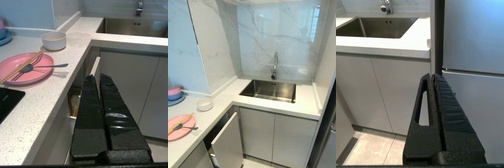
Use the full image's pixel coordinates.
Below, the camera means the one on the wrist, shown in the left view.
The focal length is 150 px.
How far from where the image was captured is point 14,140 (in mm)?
322

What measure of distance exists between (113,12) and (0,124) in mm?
1210

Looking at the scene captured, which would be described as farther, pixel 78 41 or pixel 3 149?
pixel 78 41

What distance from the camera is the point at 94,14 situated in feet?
3.961

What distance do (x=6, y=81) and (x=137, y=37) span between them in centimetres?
68.1

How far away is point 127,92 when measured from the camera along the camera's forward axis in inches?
38.53

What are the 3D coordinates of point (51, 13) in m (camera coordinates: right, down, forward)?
(-0.161, -0.346, 0.741)

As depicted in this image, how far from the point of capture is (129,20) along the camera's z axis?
1148 mm

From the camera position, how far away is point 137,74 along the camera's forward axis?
88.0 centimetres

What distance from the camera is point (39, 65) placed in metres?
0.560

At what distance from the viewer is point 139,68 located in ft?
2.807

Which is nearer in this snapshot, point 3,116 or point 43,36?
point 3,116

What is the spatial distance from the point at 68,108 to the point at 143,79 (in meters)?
0.504

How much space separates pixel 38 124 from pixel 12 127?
0.061m

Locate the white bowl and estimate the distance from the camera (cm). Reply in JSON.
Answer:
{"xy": [54, 40], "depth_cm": 63.9}

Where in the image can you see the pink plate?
(17, 64)

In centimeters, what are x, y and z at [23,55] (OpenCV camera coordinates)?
(-23.8, -11.3, 59.3)

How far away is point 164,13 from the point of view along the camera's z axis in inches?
45.75

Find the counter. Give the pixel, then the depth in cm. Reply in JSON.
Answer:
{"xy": [32, 116], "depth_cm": 37.5}

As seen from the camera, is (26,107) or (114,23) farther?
(114,23)
